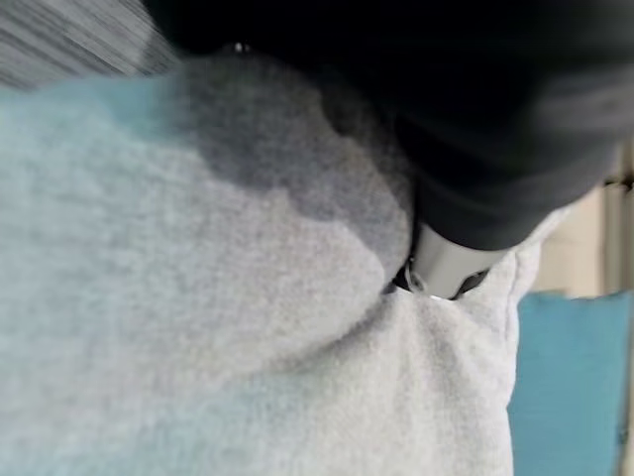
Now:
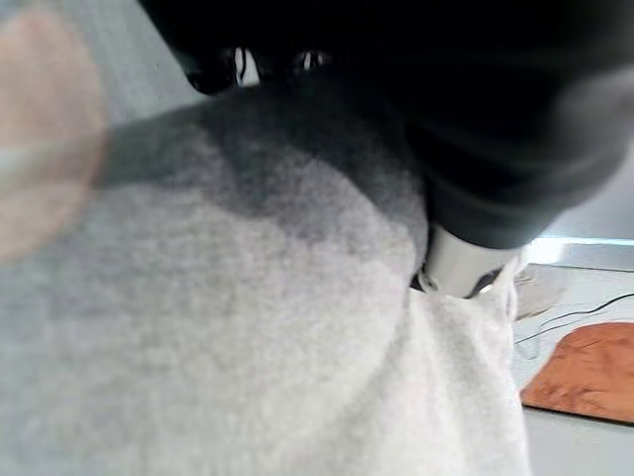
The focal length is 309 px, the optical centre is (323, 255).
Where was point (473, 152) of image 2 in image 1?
on the gripper
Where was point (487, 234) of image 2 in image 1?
on the gripper
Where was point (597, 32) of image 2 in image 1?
on the gripper
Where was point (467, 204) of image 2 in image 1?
on the gripper
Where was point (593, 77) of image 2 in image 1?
on the gripper
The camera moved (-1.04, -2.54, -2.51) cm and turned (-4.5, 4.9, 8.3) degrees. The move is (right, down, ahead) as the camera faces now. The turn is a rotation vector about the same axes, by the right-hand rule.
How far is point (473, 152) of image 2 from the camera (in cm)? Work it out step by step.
In image 1: it moves with the camera, so can't triangulate
Depth by eye ~ 6.0 cm
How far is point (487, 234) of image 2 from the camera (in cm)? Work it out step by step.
In image 1: it moves with the camera, so can't triangulate
Depth by eye ~ 7.6 cm
